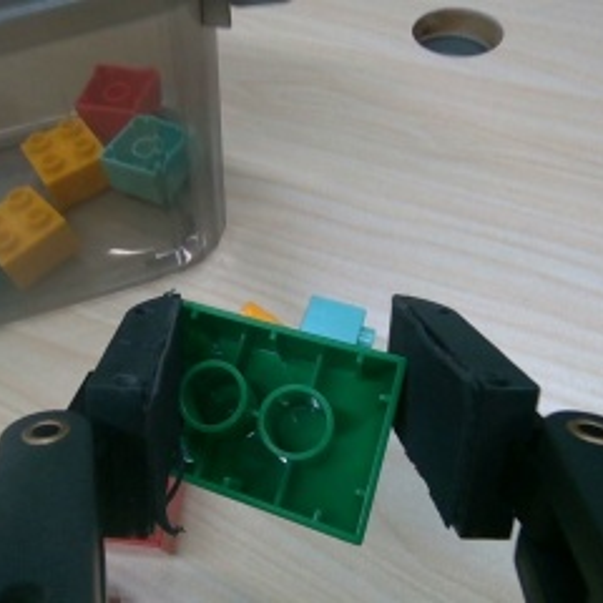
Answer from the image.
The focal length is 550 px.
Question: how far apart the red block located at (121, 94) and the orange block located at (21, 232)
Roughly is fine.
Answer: 6 centimetres

